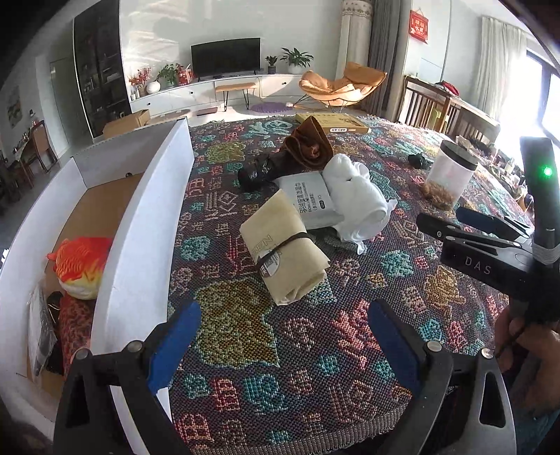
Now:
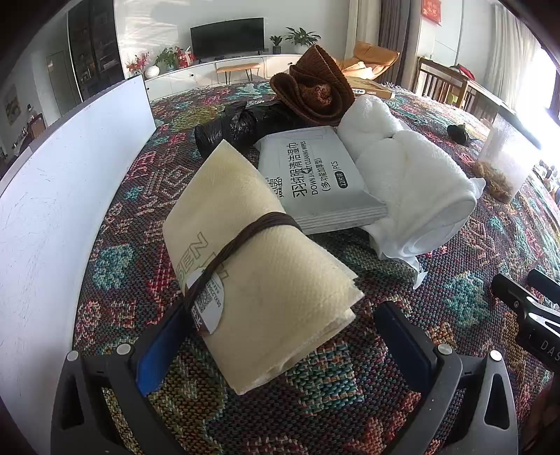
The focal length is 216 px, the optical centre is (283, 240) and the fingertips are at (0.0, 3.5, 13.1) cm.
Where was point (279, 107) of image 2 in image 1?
[287, 156]
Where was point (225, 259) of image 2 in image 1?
[280, 247]
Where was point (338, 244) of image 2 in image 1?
[321, 234]
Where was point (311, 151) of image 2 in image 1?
[308, 188]
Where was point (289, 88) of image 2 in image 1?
[294, 146]
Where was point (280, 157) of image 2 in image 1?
[292, 191]
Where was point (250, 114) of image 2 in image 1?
[271, 162]
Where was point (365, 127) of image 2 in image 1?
[336, 174]
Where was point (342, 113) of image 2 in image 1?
[325, 163]
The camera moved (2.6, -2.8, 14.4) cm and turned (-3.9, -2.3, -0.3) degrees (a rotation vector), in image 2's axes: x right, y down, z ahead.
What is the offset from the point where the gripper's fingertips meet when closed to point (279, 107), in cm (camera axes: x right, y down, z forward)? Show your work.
In image 1: (287, 156)
Lens distortion: too large to triangulate
Estimated depth: about 18.3 cm
Right of the camera: about -0.3 cm
Down from the camera: about -13.0 cm
Offset = (right, down, depth) - fingertips = (-0.3, -13.0, 18.3) - (0.0, 3.5, 13.1) = (-0.3, -16.5, 5.2) cm
Would closing now pinch that exact spot? no
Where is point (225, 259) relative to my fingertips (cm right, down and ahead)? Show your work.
In image 1: (280, 247)
Lens distortion: small
With the camera's turn undone = (280, 247) rotated by (3.9, 2.3, 0.3) degrees = (289, 232)
Shift in x = 289 - 225 = 64 px
Pixels from centre = 289 - 283 = 6 px
Depth = (focal length * move right - pixels from centre * move ahead) / shift = (216 * 2.6 - 6 * 14.4) / 64 = (561.6 - 86.4) / 64 = 475.2 / 64 = 7.4 cm
Right of the camera = (x - centre x) * depth / focal length = (225 - 283) * 7.4 / 216 = -2.0 cm
Down from the camera = (y - centre y) * depth / focal length = (259 - 240) * 7.4 / 216 = 0.7 cm
Offset = (right, down, depth) - fingertips = (-2.0, 0.7, 7.4) - (0.0, 3.5, 13.1) = (-2.0, -2.8, -5.7) cm
Would closing now pinch that exact spot? no
